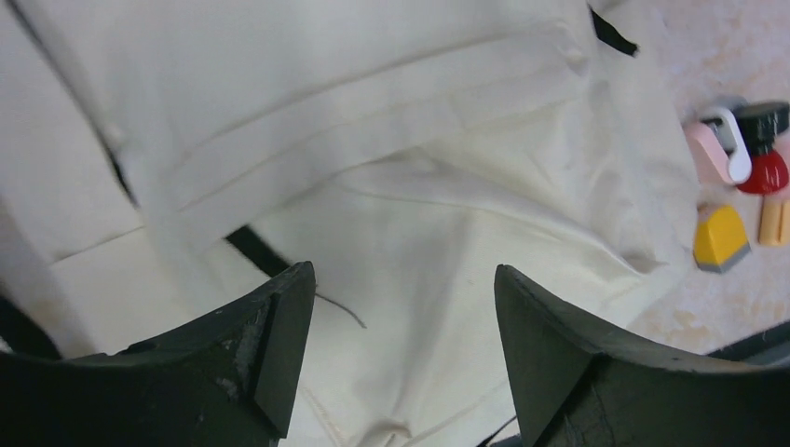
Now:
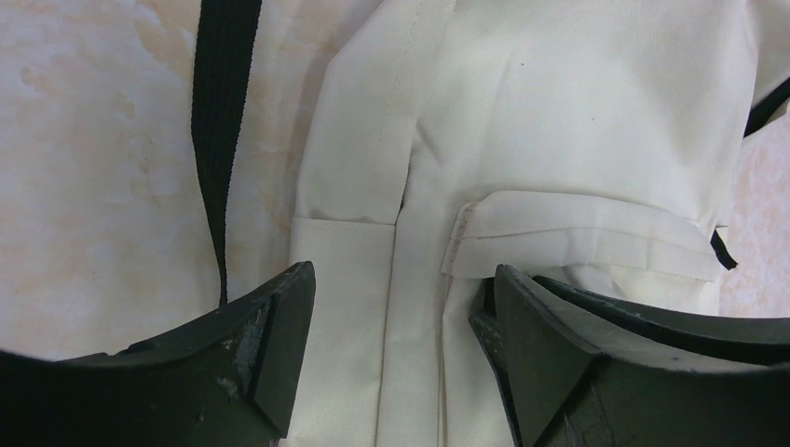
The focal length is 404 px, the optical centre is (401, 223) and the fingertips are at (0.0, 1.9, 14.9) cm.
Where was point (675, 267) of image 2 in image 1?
[504, 109]
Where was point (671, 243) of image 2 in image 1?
[482, 84]
